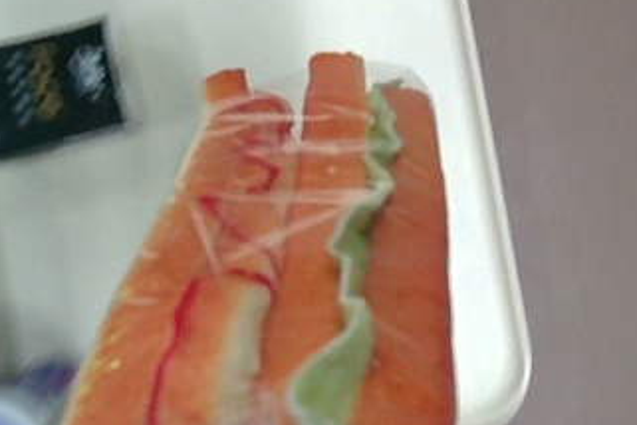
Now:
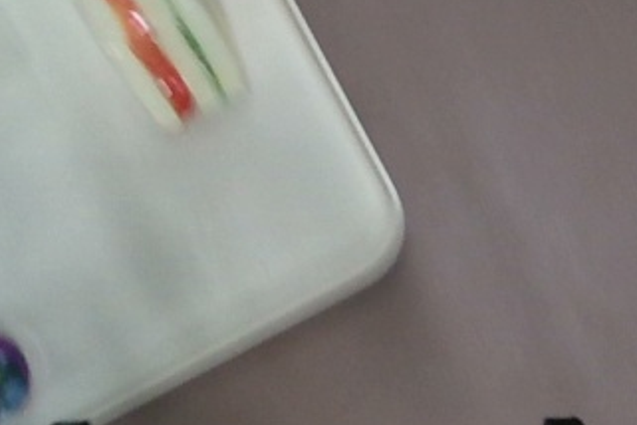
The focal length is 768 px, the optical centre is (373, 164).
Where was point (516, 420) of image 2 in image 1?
out of view
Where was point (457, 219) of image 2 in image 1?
[566, 398]
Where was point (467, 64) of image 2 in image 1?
[624, 254]
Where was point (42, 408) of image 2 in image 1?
out of view
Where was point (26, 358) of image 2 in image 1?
hidden
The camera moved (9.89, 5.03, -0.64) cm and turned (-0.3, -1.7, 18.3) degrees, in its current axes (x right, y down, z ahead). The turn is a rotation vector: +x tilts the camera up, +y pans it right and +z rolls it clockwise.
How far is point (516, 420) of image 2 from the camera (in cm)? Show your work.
In image 1: out of view, so can't triangulate
Estimated depth ≈ 38.9 cm
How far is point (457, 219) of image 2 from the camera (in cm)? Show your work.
In image 1: (566, 398)
Lens distortion: small
Without the rotation = (566, 398) rotated by (0.3, 1.7, -18.3) degrees = (654, 319)
Parallax in x = 654 - 457 = 197 px
Pixels from centre = 654 - 373 = 281 px
Depth = (focal length * move right - pixels from centre * move ahead) / parallax = (768 * 9.89 - 281 * (-0.64)) / 197 = (7595.52 - (-179.84)) / 197 = 7775.36 / 197 = 39.5 cm
